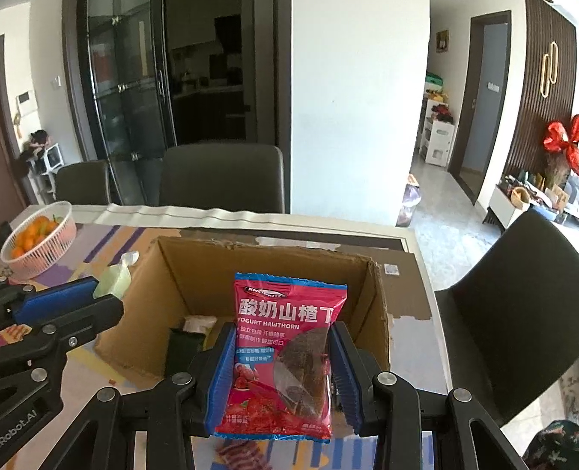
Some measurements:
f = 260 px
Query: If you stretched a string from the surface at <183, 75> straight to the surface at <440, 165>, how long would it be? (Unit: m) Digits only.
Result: 3.70
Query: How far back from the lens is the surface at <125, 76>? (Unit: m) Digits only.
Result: 1.21
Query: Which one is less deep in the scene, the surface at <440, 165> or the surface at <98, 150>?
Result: surface at <98, 150>
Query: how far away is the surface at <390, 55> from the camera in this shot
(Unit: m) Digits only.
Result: 0.89
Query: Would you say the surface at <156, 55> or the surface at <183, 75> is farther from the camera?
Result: surface at <183, 75>
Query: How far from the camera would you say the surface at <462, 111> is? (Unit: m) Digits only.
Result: 2.43
